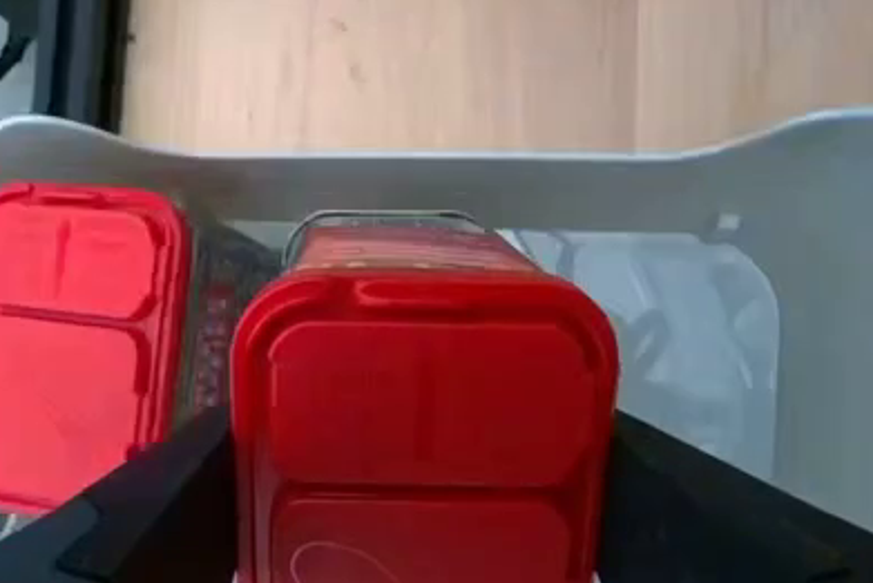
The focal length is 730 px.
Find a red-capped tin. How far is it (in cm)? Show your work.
Position in the image: (427, 356)
Endpoints: (237, 461), (603, 461)
Size in pixels = 603 - 237 = 366 px
Actual size ≈ 4.4 cm
Distance from the camera = focal length · actual size / size in pixels = 730 · 4.4 / 366 = 8.8 cm
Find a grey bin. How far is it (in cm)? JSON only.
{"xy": [791, 255], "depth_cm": 18.4}
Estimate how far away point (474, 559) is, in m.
0.087
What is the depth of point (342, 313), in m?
0.083
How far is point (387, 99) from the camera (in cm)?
21.3
